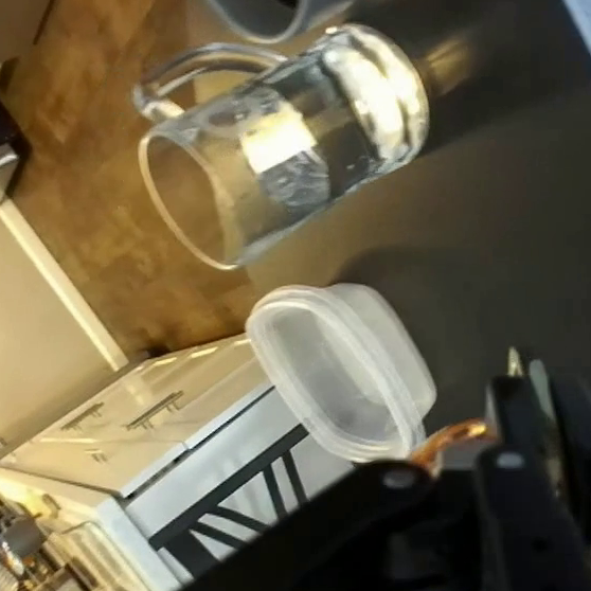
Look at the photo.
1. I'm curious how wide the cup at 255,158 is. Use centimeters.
roughly 17.3 centimeters
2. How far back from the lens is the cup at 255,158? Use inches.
Looks like 17.1 inches.
